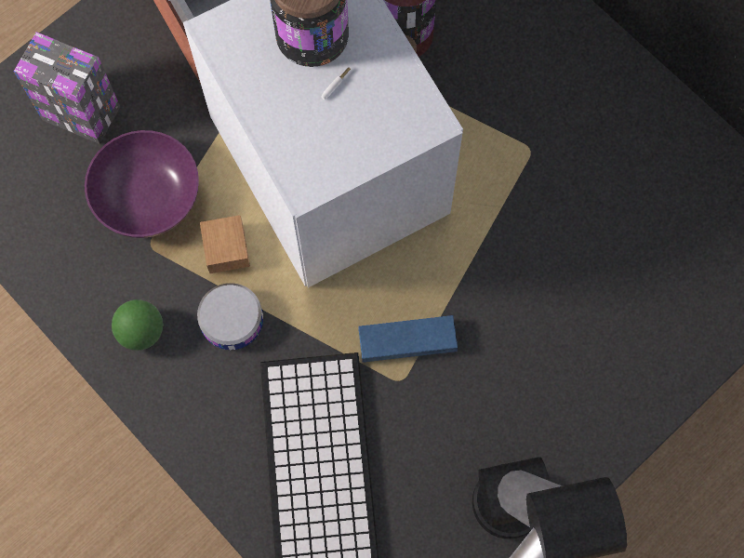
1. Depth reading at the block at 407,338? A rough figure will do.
about 1.7 metres
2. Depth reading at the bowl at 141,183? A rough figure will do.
about 1.8 metres
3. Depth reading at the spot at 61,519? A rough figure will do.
about 2.4 metres
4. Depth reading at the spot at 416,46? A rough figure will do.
about 1.8 metres
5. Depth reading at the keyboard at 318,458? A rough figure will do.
about 1.7 metres
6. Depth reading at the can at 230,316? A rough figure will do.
about 1.7 metres
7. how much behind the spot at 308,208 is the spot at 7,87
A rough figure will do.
about 0.3 metres
